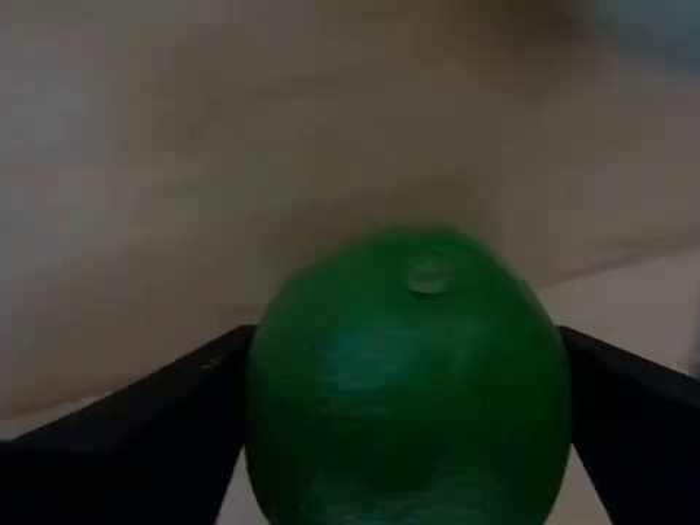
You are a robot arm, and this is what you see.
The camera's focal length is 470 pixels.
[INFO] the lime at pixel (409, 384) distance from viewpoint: 2.9 inches
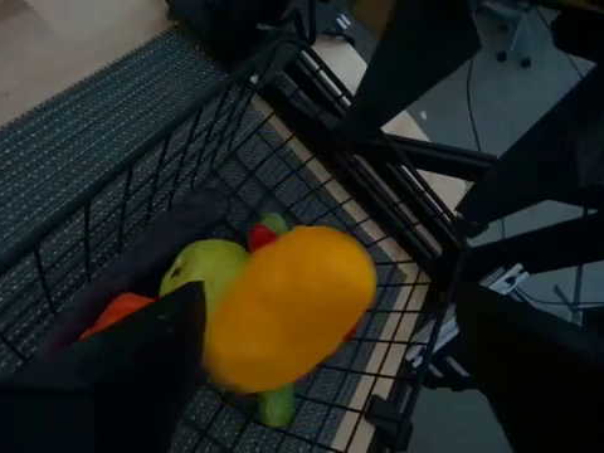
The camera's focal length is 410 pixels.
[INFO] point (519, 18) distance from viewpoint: 124.4 inches
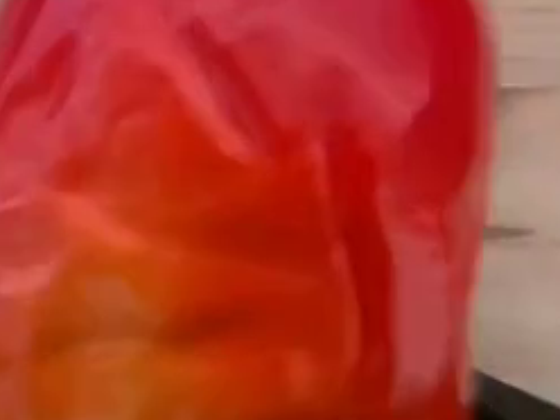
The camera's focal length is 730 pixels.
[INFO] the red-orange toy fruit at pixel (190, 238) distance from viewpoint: 2.4 inches
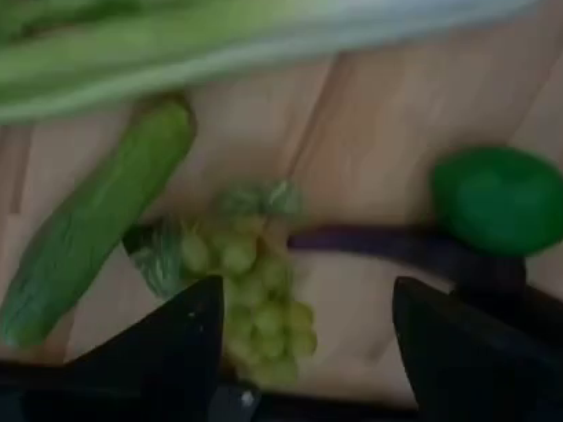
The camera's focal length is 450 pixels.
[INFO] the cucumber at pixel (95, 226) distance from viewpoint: 8.5 inches
